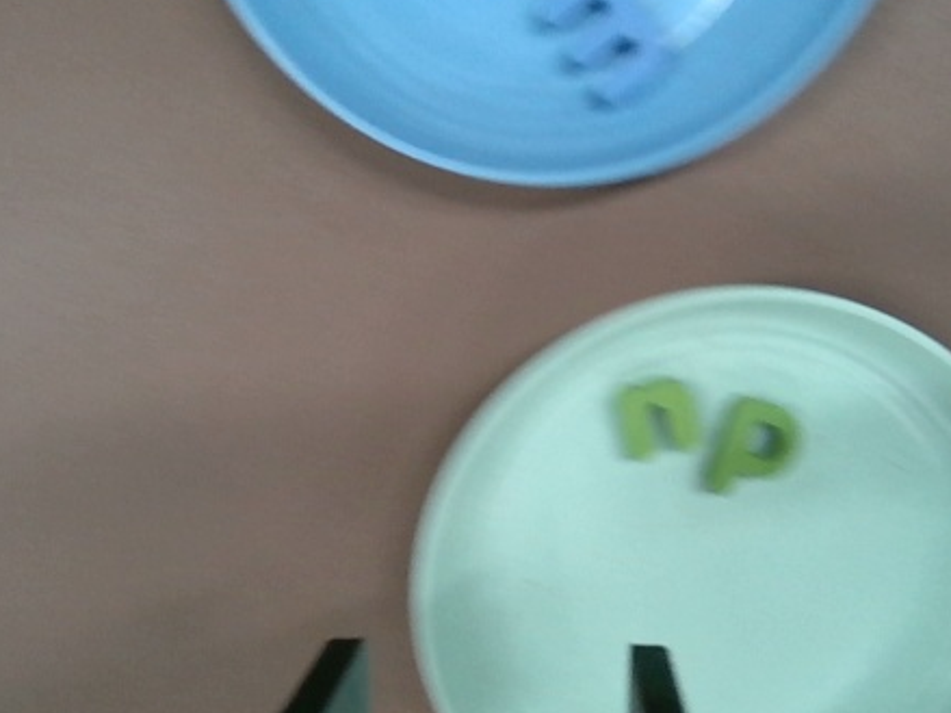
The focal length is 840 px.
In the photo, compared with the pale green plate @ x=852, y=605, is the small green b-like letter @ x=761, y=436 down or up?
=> up
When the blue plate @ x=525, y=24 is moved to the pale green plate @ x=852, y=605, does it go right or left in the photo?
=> right
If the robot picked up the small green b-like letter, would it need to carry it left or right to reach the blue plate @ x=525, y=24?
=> left
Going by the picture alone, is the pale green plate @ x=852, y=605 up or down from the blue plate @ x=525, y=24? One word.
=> down
